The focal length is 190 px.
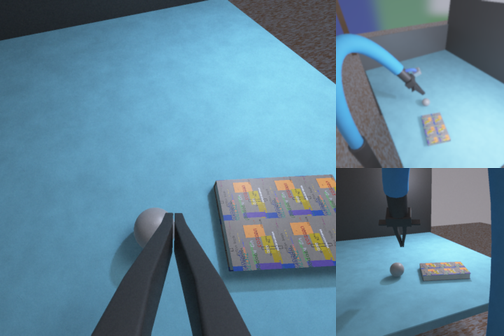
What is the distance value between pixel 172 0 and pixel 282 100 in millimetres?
532

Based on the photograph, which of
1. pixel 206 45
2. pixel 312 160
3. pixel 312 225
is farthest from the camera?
pixel 206 45

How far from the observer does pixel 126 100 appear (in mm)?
422

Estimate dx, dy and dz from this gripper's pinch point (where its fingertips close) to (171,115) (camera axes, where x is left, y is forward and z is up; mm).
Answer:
(-4, 246, 158)

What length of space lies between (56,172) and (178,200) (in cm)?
22.3

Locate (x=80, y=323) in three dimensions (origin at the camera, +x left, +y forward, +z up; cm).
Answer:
(10.7, 22.8, -19.0)

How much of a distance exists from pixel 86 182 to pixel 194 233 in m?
0.200

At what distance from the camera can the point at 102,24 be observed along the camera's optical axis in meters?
0.599

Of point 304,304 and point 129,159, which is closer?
point 304,304

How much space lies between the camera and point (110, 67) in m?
0.486

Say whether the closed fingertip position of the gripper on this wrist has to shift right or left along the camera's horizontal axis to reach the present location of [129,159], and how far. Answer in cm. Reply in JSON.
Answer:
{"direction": "left", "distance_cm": 7.6}

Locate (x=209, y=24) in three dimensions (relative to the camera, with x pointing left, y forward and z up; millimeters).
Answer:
(-130, 584, 446)

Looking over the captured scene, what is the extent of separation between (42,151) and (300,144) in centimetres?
49.0

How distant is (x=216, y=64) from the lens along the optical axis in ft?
1.575

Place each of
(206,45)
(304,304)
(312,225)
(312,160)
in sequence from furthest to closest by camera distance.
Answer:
(206,45), (312,160), (312,225), (304,304)

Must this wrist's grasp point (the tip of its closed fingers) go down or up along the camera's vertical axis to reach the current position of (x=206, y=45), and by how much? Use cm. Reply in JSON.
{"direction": "up", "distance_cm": 39.2}

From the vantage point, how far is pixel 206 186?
1.031 feet

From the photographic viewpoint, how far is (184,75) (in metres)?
0.462

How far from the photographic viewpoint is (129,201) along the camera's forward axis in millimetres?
304

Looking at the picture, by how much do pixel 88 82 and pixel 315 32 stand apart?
99.81 inches

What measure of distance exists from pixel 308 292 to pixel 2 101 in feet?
2.186

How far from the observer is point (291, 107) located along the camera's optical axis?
401mm

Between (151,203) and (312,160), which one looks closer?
(151,203)

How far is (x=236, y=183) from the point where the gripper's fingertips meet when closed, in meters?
0.175

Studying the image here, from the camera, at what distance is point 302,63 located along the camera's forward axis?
476 mm

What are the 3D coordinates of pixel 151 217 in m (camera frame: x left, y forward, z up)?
(0.021, 0.235, -0.062)
